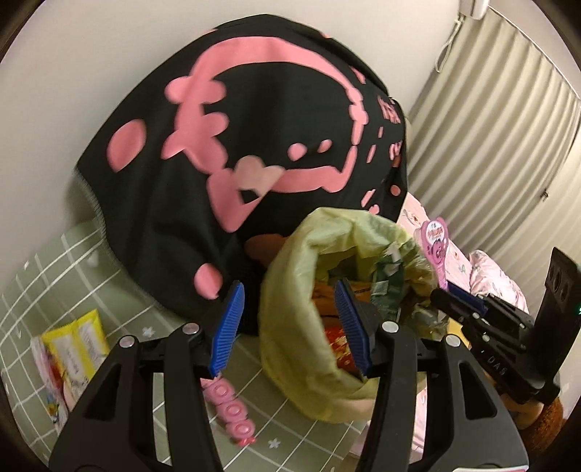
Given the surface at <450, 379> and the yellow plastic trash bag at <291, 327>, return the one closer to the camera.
Comparing how far the surface at <450, 379> and the yellow plastic trash bag at <291, 327> are from the camera, the nearer is the surface at <450, 379>.
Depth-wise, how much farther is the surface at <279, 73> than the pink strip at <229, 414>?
The surface at <279, 73> is more remote from the camera than the pink strip at <229, 414> by 28mm.
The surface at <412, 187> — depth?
The surface at <412, 187> lies at roughly 1745mm from the camera.
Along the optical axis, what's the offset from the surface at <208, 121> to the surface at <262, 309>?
Relative to the camera, the surface at <262, 309> is deeper than the surface at <208, 121> by 56mm.
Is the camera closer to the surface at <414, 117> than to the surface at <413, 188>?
yes
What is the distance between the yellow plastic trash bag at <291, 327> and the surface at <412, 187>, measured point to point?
The Euclidean distance from the yellow plastic trash bag at <291, 327> to the surface at <412, 187> measures 1981mm.
